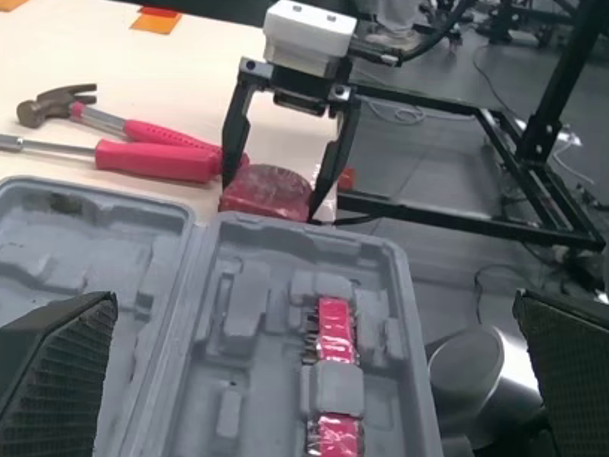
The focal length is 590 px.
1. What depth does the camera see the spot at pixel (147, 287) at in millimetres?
Maybe 296 mm.
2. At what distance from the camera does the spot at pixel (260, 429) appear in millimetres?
244 mm from the camera.
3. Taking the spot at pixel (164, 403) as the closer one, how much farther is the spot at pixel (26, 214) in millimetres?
Looks like 101 mm.
